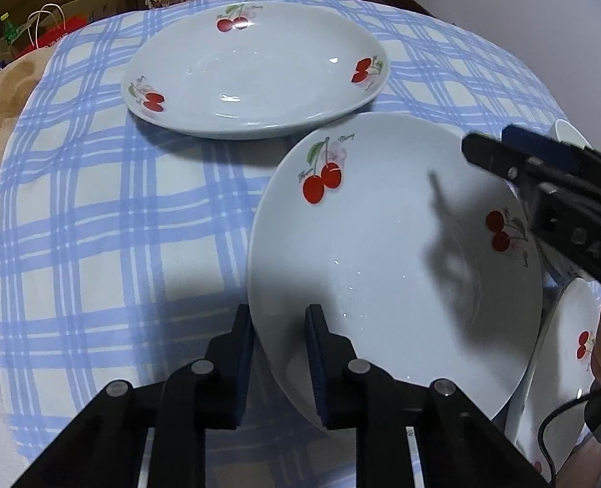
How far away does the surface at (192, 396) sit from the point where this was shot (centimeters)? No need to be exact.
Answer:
Around 6 centimeters
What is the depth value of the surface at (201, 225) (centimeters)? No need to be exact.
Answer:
Around 14 centimeters
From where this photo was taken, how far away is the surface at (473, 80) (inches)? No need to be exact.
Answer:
Around 9 inches
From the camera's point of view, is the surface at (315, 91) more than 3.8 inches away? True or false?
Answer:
True
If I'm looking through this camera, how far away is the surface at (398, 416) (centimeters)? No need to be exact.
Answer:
Around 6 centimeters
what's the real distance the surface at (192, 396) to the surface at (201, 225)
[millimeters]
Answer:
Around 92 millimeters
